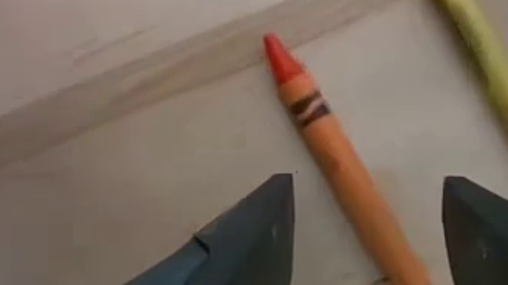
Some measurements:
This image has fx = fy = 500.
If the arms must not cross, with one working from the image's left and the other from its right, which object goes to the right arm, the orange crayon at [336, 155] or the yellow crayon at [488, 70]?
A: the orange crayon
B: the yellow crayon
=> B
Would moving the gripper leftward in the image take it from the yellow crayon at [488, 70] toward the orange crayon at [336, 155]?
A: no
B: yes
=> B
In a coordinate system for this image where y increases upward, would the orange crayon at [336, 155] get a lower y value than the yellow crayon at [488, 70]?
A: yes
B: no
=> A
